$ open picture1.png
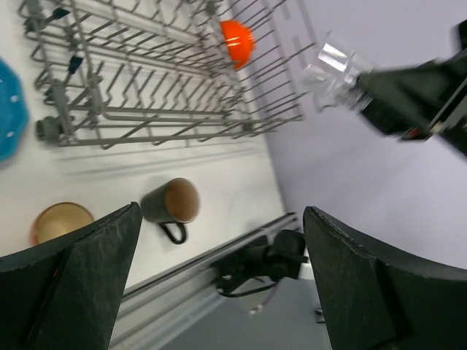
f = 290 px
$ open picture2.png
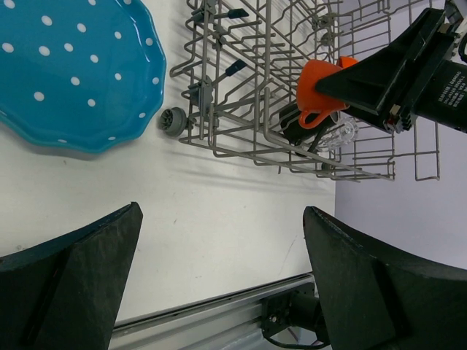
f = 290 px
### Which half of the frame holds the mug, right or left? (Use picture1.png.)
left

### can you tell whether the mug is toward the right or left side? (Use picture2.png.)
right

